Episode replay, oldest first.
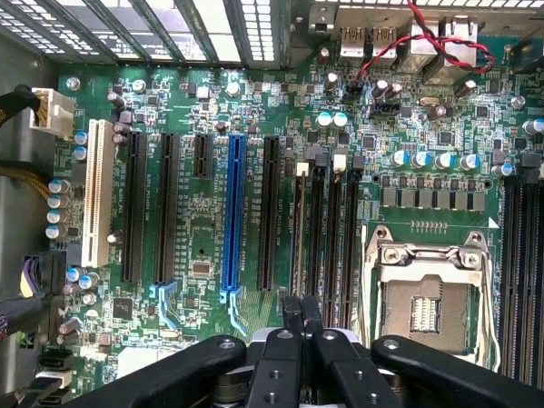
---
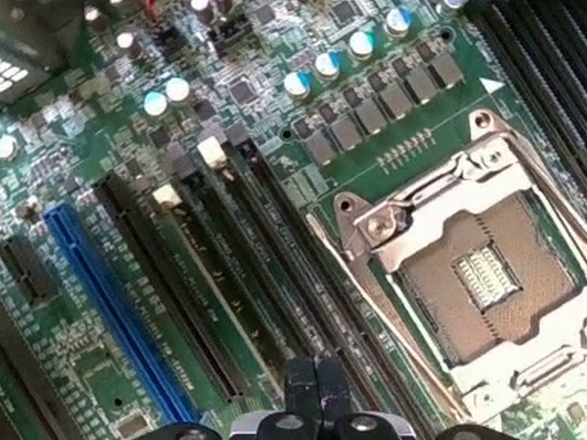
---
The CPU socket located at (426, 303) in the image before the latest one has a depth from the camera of 209 mm.
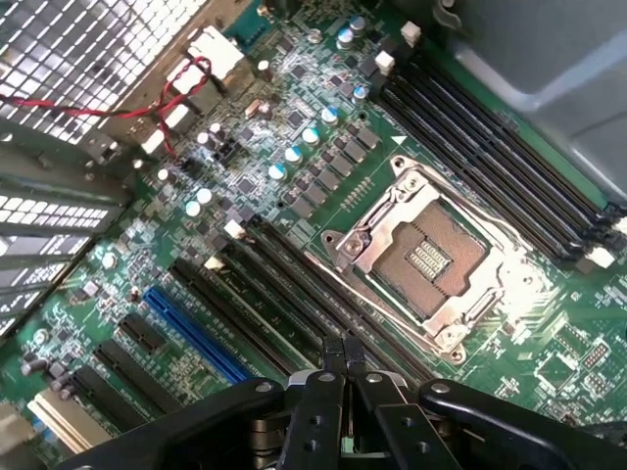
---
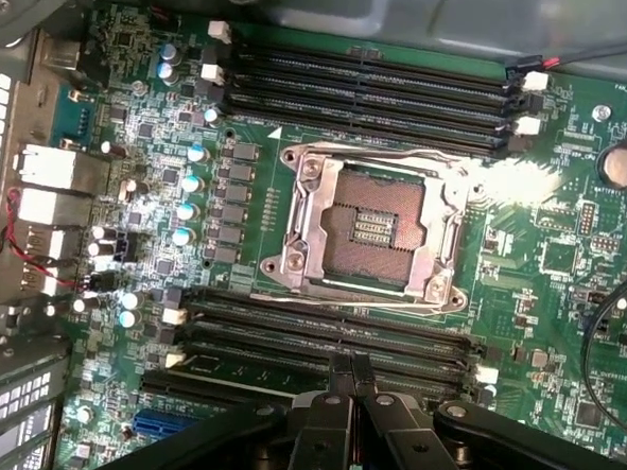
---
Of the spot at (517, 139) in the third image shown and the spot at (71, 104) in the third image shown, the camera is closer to the spot at (71, 104) in the third image shown.
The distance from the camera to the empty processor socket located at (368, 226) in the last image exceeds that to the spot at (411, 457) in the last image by 126 mm.
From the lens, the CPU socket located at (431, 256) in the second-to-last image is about 208 mm away.
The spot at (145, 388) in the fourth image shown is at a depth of 203 mm.
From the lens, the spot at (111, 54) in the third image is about 154 mm away.
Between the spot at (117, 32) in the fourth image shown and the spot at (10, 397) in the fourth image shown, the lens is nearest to the spot at (10, 397) in the fourth image shown.
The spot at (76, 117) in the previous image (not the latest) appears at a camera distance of 165 mm.
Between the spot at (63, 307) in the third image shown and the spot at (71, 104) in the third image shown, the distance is 119 mm.
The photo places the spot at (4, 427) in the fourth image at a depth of 177 mm.
